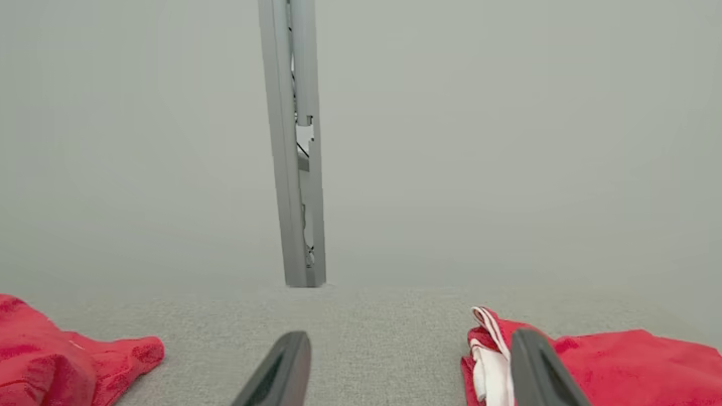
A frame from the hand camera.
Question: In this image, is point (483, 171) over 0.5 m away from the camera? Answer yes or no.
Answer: Yes.

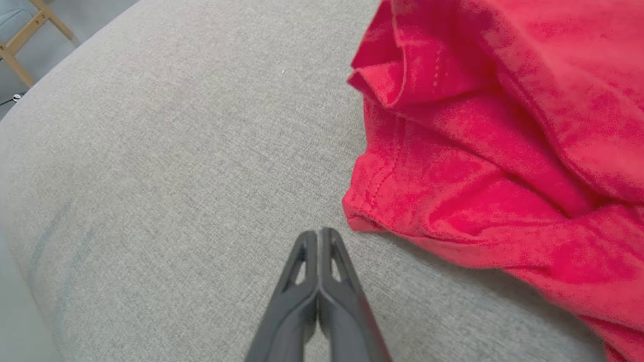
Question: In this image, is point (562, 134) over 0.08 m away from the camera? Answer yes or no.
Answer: Yes.

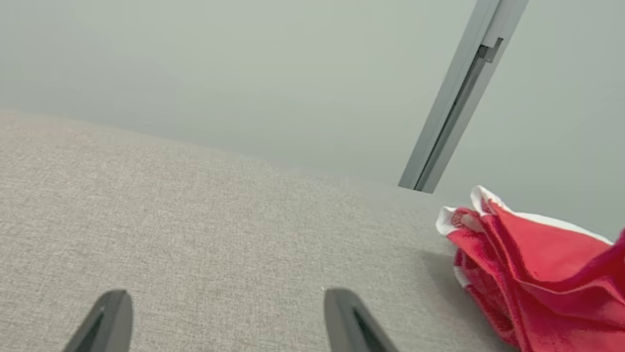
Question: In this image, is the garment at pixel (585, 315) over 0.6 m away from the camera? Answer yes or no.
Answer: No.

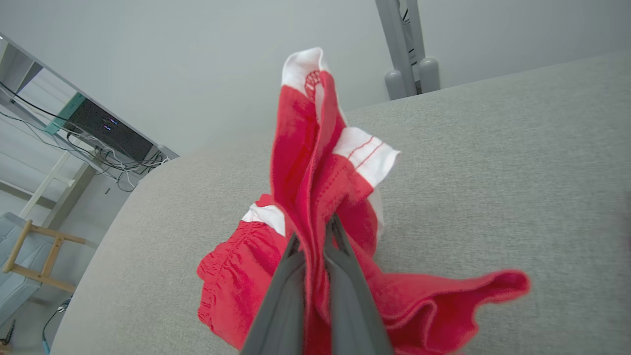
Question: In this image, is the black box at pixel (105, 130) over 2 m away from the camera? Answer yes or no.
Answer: No.

